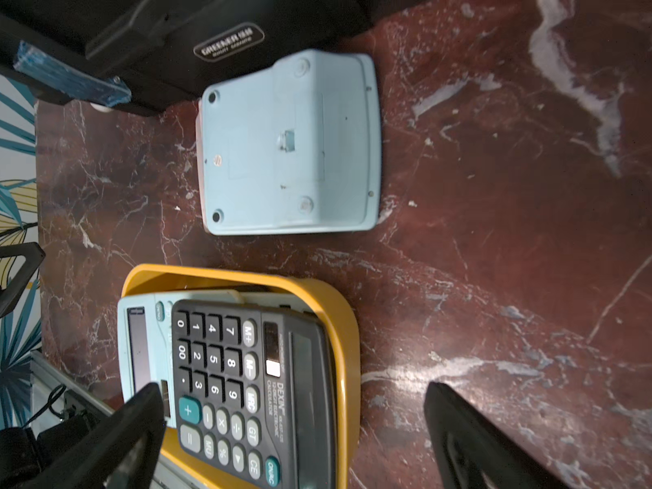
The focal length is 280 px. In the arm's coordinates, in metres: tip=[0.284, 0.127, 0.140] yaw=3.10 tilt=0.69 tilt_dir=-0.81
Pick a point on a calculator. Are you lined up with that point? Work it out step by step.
Calculator: pixel (252, 367)
Going straight down, the gripper lands at: (383, 312)
Gap right in the image ≈ -0.074 m
Gap up in the image ≈ -0.032 m
Image right, in the arm's axes = (cos(yaw), sin(yaw)) = (cos(3.10), sin(3.10)) = (-0.999, 0.042)
Image up, in the arm's axes = (-sin(yaw), cos(yaw)) = (-0.042, -0.999)
Move = gap right × image right + gap up × image up = -0.074 × (-0.999, 0.042) + (-0.032) × (-0.042, -0.999) = (0.075, 0.029) m
Target = tip + move = (0.284, 0.127) + (0.075, 0.029) = (0.359, 0.156) m
Distance to move = √(0.075² + 0.029²) = 0.080 m
Lined up (within 0.02 m)? 0.080 ≥ 0.02, so no
